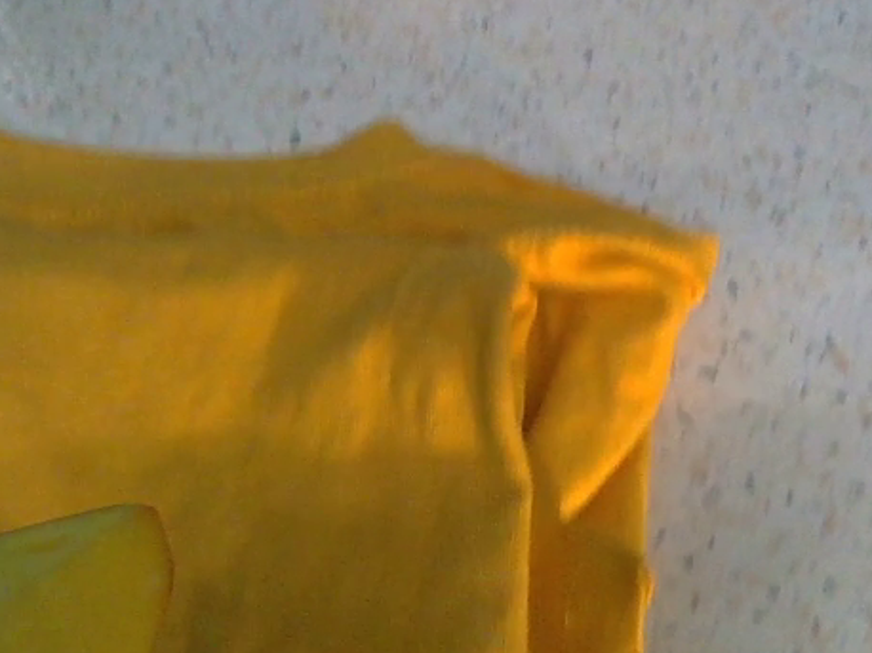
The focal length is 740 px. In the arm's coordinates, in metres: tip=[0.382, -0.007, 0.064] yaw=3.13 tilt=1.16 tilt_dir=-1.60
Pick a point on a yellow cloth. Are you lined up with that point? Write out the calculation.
Yellow cloth: at (372, 362)
Going straight down, the gripper lands at: (525, 602)
Offset right in the picture ≈ -0.026 m
Offset up in the picture ≈ 0.038 m
Picture right, in the arm's axes = (cos(yaw), sin(yaw)) = (cos(3.13), sin(3.13)) = (-1.000, 0.012)
Picture up, in the arm's axes = (-sin(yaw), cos(yaw)) = (-0.012, -1.000)
Move = offset right · picture right + offset up · picture up = -0.026 · (-1.000, 0.012) + 0.038 · (-0.012, -1.000) = (0.026, -0.038) m
Target = tip + move = (0.382, -0.007) + (0.026, -0.038) = (0.408, -0.045) m
Distance to move = √(0.026² + (-0.038)²) = 0.046 m
Lined up (within 0.02 m)? 0.046 ≥ 0.02, so no
